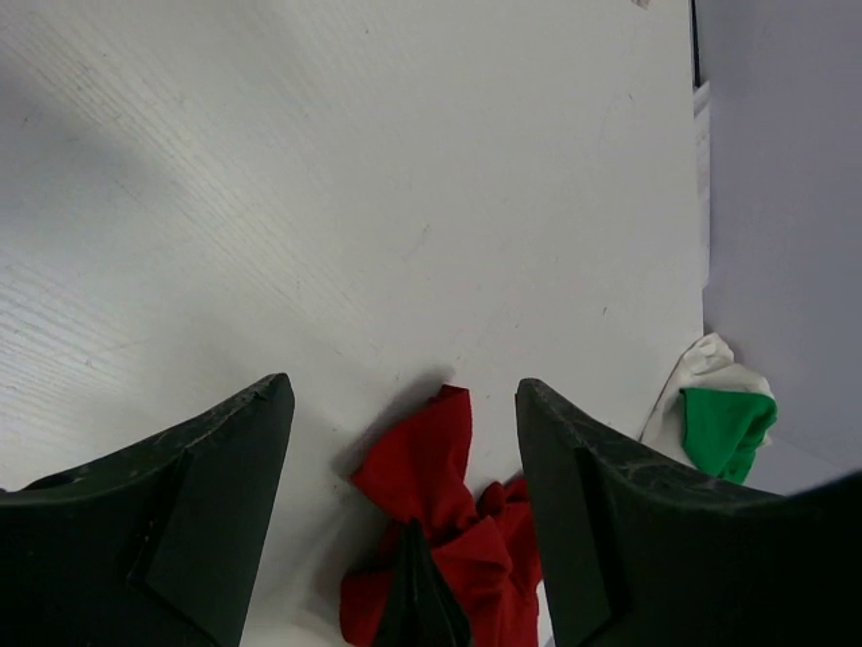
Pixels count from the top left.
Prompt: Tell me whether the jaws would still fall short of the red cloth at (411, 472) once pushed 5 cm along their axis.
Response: yes

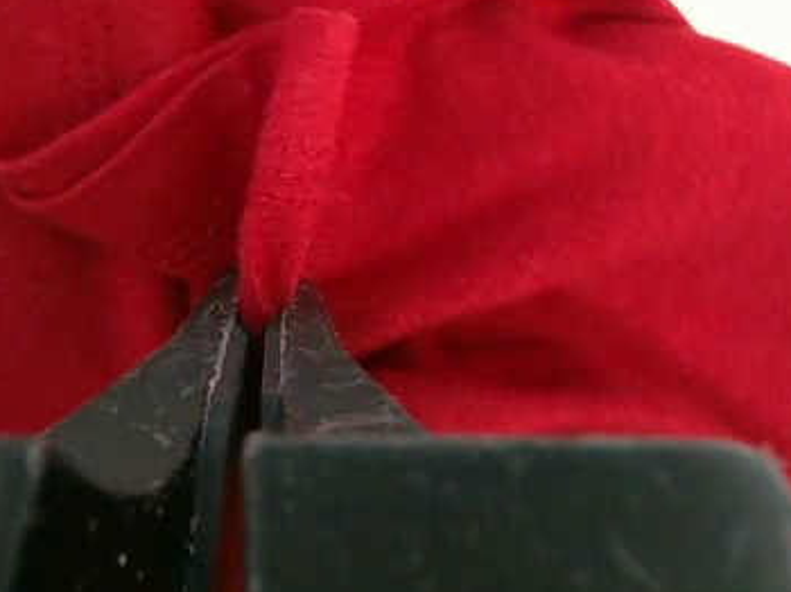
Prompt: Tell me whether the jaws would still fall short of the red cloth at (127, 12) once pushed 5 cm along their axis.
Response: no

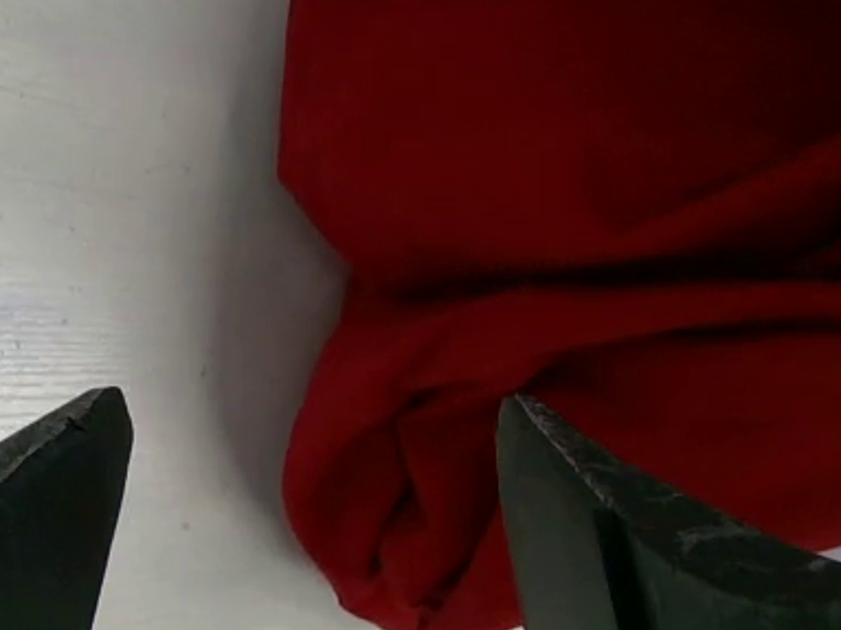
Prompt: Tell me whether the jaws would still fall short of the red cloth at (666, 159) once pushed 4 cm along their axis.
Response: yes

